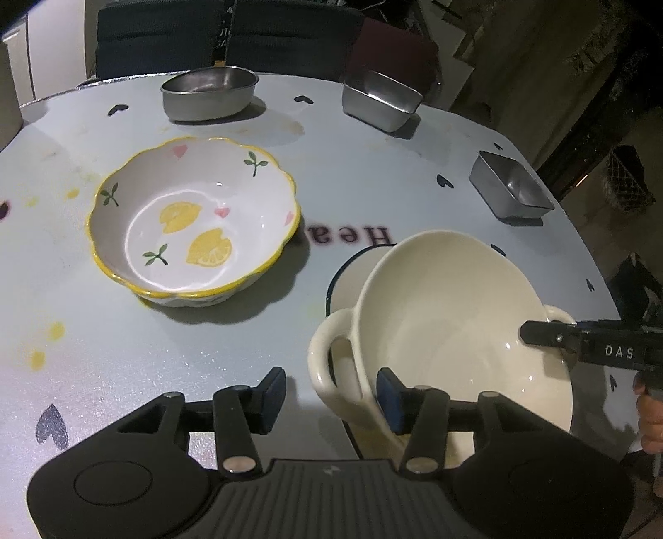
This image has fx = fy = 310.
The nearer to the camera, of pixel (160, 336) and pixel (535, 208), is pixel (160, 336).
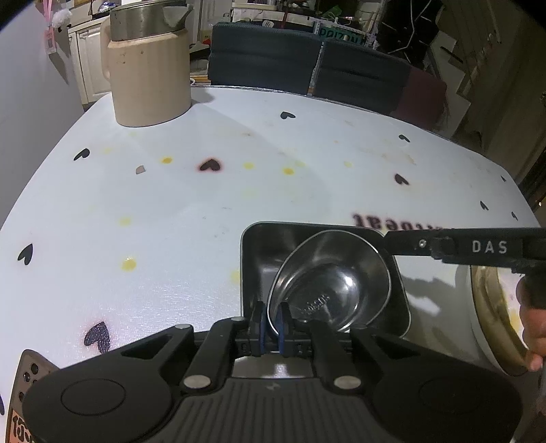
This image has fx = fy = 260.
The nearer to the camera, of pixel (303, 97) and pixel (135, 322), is pixel (135, 322).
